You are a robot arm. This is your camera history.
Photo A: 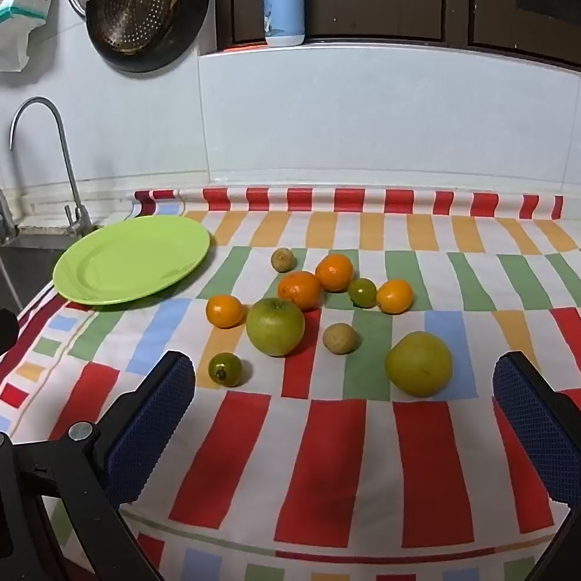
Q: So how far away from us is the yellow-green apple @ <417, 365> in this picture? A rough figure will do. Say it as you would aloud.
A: Ten inches
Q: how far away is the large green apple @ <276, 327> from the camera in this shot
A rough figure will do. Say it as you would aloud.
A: Eleven inches
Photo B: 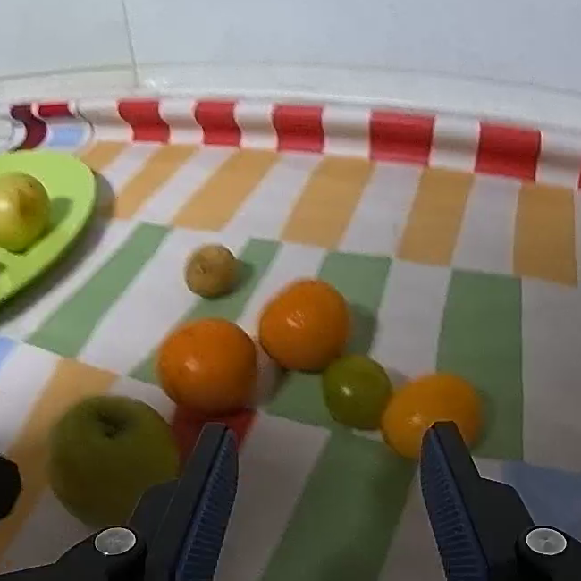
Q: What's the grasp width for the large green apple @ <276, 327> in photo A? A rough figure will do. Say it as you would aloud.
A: Two inches
